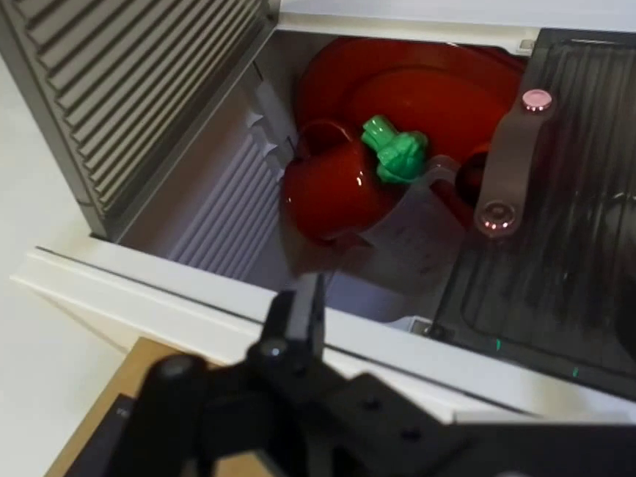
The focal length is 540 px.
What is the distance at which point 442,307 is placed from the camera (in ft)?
0.760

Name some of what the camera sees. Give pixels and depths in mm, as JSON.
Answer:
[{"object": "red plate", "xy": [441, 77], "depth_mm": 405}, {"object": "red mug", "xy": [338, 188], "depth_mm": 484}]

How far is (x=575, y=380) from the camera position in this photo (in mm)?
199

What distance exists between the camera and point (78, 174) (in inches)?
10.17

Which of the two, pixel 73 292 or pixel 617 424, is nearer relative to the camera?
pixel 617 424

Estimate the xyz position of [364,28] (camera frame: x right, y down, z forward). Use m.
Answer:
(0.032, -0.144, 0.365)

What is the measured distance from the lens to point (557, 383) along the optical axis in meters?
0.195

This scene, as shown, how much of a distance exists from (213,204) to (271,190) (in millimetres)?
70

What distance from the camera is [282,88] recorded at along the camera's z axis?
1.534 ft

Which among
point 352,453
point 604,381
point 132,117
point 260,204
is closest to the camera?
point 352,453

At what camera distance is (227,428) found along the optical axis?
11.3cm

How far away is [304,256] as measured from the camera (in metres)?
0.566

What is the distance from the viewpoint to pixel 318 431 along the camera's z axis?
96 mm

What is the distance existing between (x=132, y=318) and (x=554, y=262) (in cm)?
20.0

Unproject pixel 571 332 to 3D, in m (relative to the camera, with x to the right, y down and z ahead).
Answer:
(0.104, 0.038, 0.212)

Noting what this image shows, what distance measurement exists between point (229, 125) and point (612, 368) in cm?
34.0

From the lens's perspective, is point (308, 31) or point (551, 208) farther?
point (308, 31)

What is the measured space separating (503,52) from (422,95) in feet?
0.303
